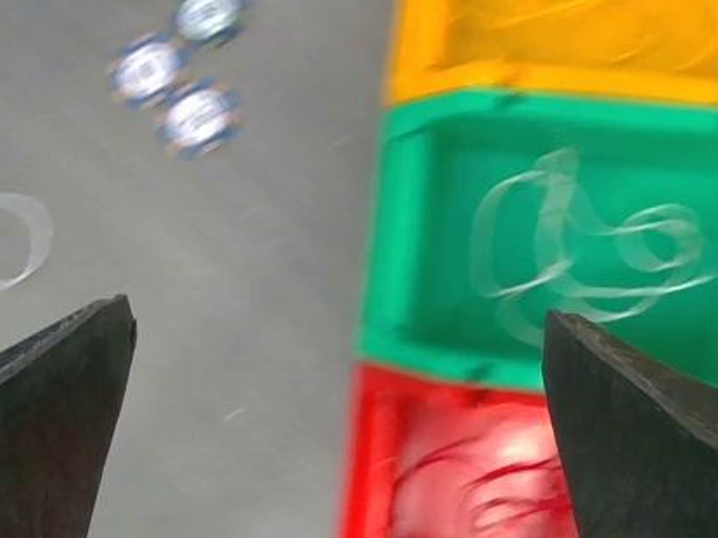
In this image, the depth of the spot at pixel column 590, row 400 is roughly 12.2 cm.
The z-distance from the camera to the spot at pixel column 244, row 454 is 39.3 cm.
The picture puts the spot at pixel column 362, row 4 at a depth of 39.5 cm.
The camera sees the spot at pixel column 616, row 457 at a depth of 11.0 cm.
Measured from the camera, the spot at pixel column 417, row 409 sits behind the spot at pixel column 459, row 97 by 5.6 cm.
Between the spot at pixel column 244, row 454 and the spot at pixel column 616, row 457, the distance is 30.6 cm.
Going straight from the spot at pixel column 417, row 409 to the spot at pixel column 362, row 4 covers 21.4 cm.
Along the camera's viewing axis, the spot at pixel column 156, row 249 is 40.4 cm out.
